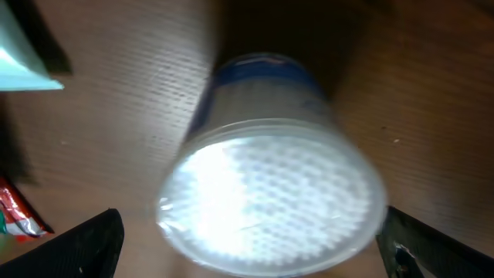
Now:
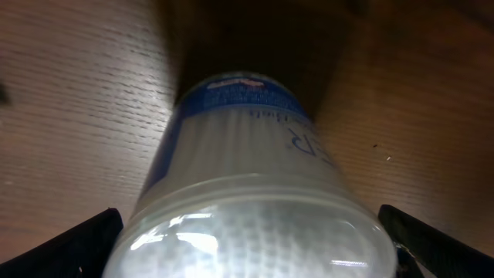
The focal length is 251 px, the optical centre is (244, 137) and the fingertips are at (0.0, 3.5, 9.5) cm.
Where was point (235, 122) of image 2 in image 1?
[259, 90]
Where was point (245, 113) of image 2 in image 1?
[268, 84]
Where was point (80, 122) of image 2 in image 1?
[124, 92]
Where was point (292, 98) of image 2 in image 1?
[307, 74]
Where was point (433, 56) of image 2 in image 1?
[442, 44]
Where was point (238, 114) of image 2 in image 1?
[262, 84]
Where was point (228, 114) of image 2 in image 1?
[253, 83]
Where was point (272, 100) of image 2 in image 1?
[290, 74]
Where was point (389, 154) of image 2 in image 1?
[396, 137]
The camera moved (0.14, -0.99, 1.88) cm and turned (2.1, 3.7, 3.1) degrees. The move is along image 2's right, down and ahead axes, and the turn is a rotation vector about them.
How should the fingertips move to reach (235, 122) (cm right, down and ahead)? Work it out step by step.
Same point in image 1: (259, 90)
Lens distortion: small
Without the rotation = (259, 90) rotated by (-2.1, -3.7, -3.1) degrees = (240, 99)
Parallax in y = 99 − 122 = -23 px
Pixels from centre = 99 − 137 = -38 px
Depth = (focal length × move down − pixels from centre × move ahead) ÷ parallax = (251 × (-0.99) − (-38) × 1.88) ÷ (-23) = (-248.49 − (-71.44)) ÷ (-23) = -177.05 ÷ (-23) = 7.7 cm
Right of the camera = (x − centre x) × depth ÷ focal length = (235 − 244) × 7.7 ÷ 251 = -0.3 cm
Down from the camera = (y − centre y) × depth ÷ focal length = (122 − 137) × 7.7 ÷ 251 = -0.5 cm
From the fingertips = (right, down, depth) − fingertips = (-0.3, -0.5, 7.7) − (0.0, 3.5, 9.5) = (-0.3, -4.0, -1.8) cm
Between the fingers? no
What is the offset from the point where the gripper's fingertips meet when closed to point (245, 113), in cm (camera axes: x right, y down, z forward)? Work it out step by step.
Same point in image 1: (268, 84)
Lens distortion: small
Without the rotation = (268, 84) rotated by (-2.1, -3.7, -3.1) degrees = (249, 93)
Parallax in y = 93 − 113 = -20 px
Pixels from centre = 93 − 137 = -44 px
Depth = (focal length × move down − pixels from centre × move ahead) ÷ parallax = (251 × (-0.99) − (-44) × 1.88) ÷ (-20) = (-248.49 − (-82.72)) ÷ (-20) = -165.77 ÷ (-20) = 8.3 cm
Right of the camera = (x − centre x) × depth ÷ focal length = (245 − 244) × 8.3 ÷ 251 = 0.0 cm
Down from the camera = (y − centre y) × depth ÷ focal length = (113 − 137) × 8.3 ÷ 251 = -0.8 cm
From the fingertips = (right, down, depth) − fingertips = (0.0, -0.8, 8.3) − (0.0, 3.5, 9.5) = (0.0, -4.3, -1.2) cm
Between the fingers? no
